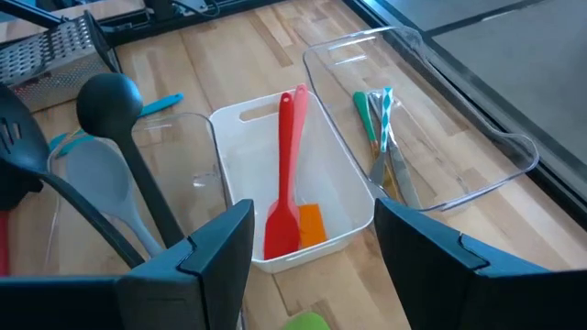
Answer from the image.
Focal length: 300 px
Horizontally, the red spatula at (282, 229) is offset from the gripper to the left.
In the gripper frame, the vertical correction needed to align with the red spatula at (282, 229) is 13.8 centimeters down.
Along the tool axis, the red spatula at (282, 229) sits beyond the tool tip by 19.9 centimeters.
